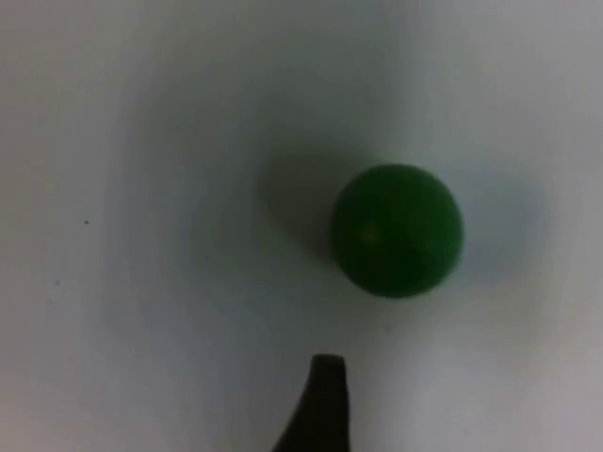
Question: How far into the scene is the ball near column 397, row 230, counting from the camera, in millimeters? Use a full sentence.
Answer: From the lens, the ball near column 397, row 230 is about 169 mm away.

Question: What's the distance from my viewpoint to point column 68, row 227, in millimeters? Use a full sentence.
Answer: The estimated depth of point column 68, row 227 from the camera is 217 mm.

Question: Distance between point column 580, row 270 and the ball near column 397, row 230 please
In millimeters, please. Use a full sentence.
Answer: The estimated distance from the ball near column 397, row 230 to point column 580, row 270 is 82 mm.

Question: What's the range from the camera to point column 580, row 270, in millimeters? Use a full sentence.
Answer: From where the picture was taken, point column 580, row 270 is about 206 mm away.

